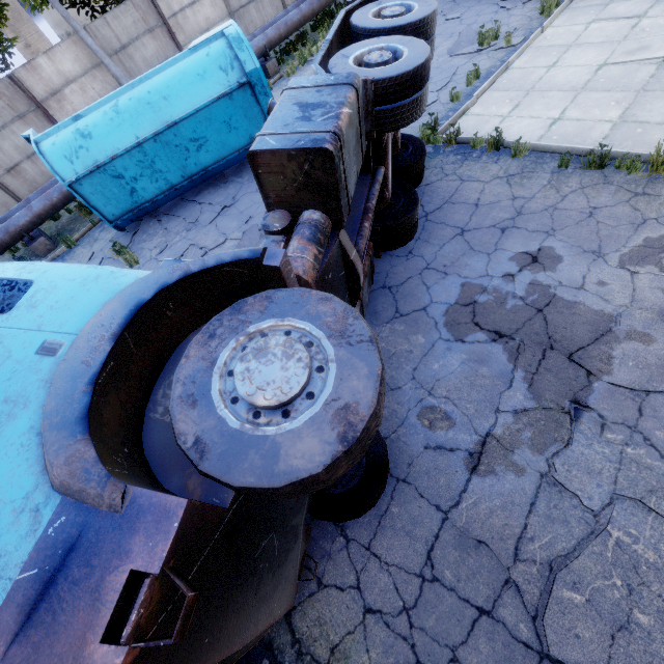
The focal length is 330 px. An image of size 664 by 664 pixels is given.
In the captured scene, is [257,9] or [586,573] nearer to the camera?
[586,573]

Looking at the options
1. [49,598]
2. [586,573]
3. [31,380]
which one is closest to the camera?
[49,598]

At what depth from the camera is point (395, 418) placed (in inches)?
171

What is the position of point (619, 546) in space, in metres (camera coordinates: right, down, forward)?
(2.62, 1.95, 3.02)

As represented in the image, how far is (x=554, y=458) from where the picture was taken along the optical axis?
3564 millimetres

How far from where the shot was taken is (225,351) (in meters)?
2.05

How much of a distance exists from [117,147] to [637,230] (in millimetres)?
10503

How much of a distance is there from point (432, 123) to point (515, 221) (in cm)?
404

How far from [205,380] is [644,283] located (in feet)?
17.6

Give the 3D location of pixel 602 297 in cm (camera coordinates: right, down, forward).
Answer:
(354, -46, 435)

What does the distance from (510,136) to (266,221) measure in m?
6.24

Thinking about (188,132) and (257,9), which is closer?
(188,132)

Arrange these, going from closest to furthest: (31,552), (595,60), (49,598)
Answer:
(49,598) → (31,552) → (595,60)

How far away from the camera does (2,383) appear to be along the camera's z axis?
2.08 meters

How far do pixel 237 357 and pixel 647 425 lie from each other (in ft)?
13.8

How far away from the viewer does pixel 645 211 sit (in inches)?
190

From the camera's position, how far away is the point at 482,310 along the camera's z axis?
15.8 ft

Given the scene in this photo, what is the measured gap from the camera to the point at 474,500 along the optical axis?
3.55 m

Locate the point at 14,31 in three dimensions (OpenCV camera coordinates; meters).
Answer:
(-45.11, -42.61, 47.09)

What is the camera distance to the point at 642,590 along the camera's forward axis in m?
2.83

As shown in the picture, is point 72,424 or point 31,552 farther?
point 72,424

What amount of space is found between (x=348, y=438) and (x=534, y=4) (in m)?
14.1

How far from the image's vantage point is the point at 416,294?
534cm
